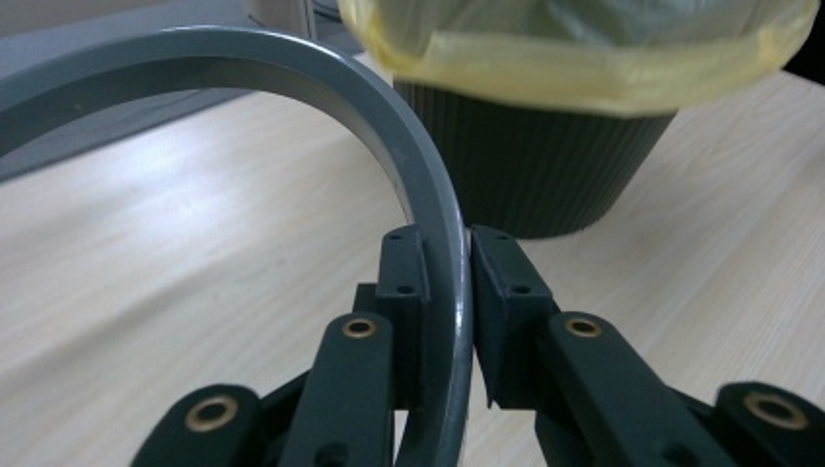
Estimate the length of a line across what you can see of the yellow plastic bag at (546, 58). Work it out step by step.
Physical size ≈ 21.9 cm
Edge pixels: (376, 58), (789, 58)
Size in the image = 789 − 376 = 413 px
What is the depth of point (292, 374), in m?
0.246
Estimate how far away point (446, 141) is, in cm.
27.2
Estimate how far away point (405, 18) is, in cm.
19.9
